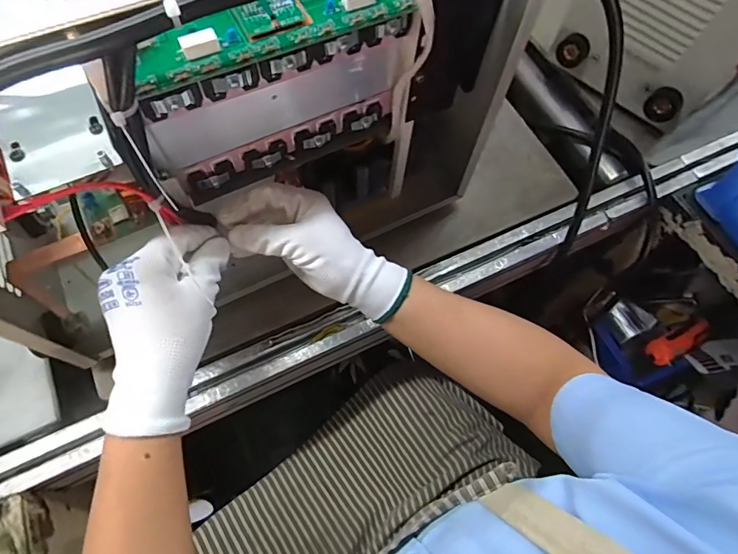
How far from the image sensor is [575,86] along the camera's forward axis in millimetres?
630

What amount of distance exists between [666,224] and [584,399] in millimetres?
363

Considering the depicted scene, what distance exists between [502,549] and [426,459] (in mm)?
310

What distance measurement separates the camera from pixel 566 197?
540mm

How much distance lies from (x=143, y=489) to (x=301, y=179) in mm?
340

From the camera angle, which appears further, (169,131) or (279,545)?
(279,545)

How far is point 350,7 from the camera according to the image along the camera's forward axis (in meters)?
0.294

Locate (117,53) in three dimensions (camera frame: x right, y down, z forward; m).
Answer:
(-0.134, -0.119, 0.233)

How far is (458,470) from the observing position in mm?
547

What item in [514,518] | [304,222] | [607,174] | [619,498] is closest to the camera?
[619,498]

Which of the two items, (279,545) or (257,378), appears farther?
(279,545)

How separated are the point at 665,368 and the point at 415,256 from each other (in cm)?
57.0

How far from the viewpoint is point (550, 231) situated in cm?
53.9

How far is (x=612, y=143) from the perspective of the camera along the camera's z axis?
0.587m

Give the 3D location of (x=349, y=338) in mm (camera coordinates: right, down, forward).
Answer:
(-21, 67, 472)

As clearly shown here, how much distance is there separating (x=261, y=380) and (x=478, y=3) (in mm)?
395

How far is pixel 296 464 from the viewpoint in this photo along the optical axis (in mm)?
618

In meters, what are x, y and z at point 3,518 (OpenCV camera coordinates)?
(-0.317, 0.209, 0.378)

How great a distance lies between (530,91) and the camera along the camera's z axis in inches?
25.80

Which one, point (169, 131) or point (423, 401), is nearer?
point (169, 131)

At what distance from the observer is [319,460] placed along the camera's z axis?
615 mm

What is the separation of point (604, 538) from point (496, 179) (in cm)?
41.5

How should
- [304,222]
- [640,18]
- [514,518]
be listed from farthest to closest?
[640,18] → [304,222] → [514,518]
